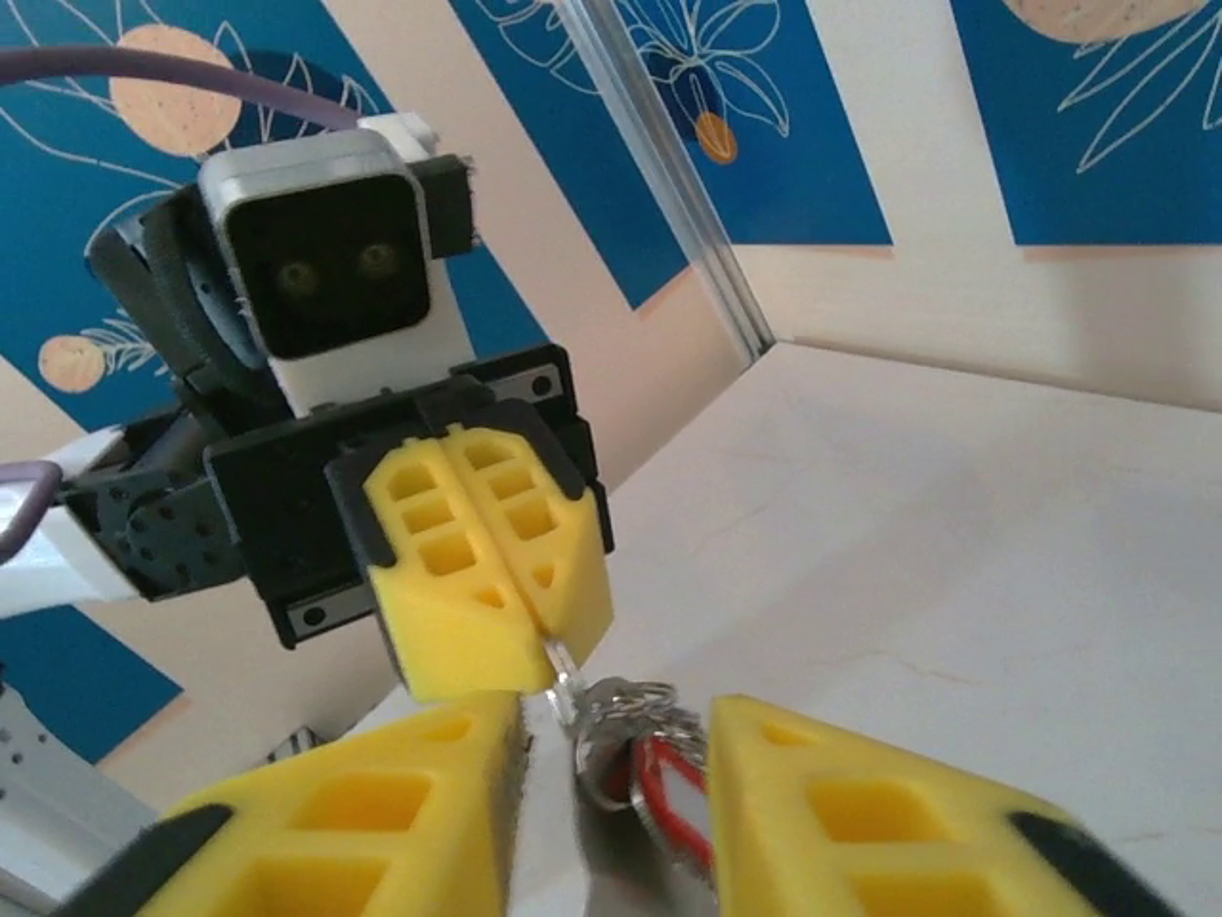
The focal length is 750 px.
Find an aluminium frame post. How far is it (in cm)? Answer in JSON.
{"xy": [669, 172], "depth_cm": 87.0}
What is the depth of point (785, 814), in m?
0.064
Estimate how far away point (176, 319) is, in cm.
24.1
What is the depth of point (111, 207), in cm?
64.6
